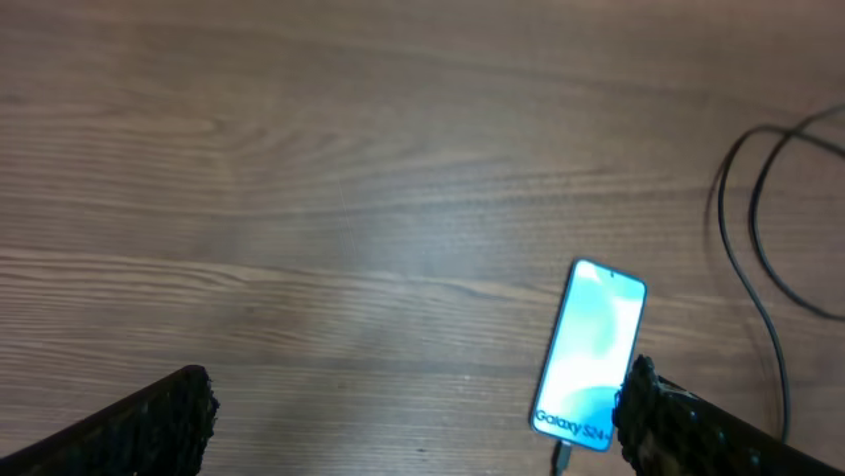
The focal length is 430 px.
| the phone sideways distance from gripper | right: 153 mm |
| gripper advance to level with the phone | 235 mm |
